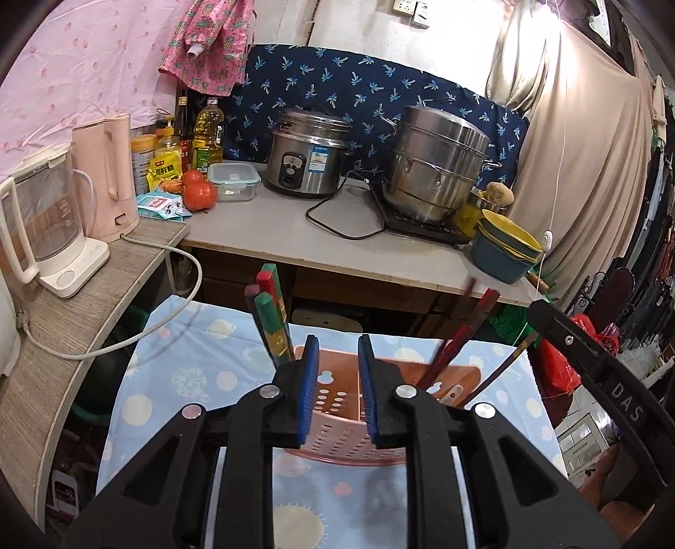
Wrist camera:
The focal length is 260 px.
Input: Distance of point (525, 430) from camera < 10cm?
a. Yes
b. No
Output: b
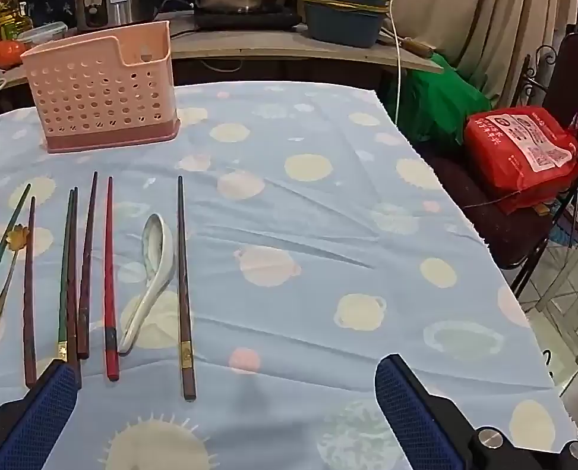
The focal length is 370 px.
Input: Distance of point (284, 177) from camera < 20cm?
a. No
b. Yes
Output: a
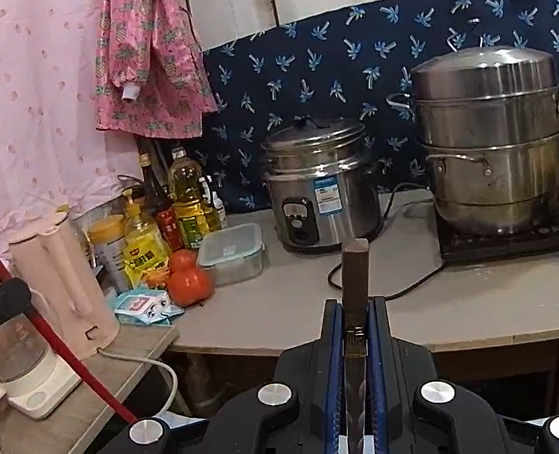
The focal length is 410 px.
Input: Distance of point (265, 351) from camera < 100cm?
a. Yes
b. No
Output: a
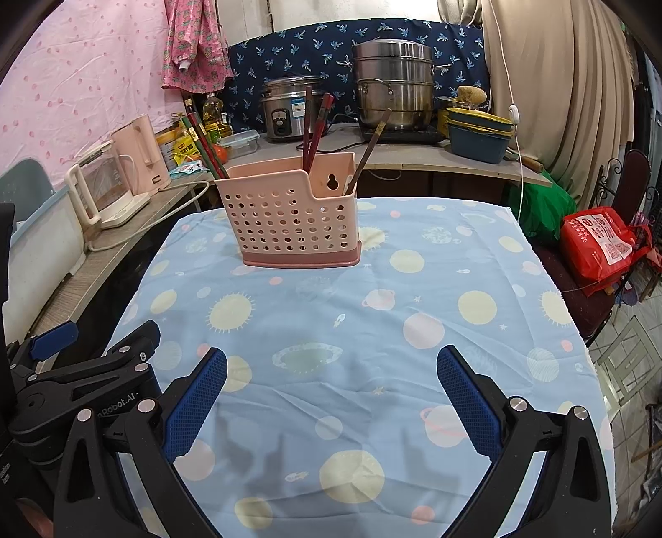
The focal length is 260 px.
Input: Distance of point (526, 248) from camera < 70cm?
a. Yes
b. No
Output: a
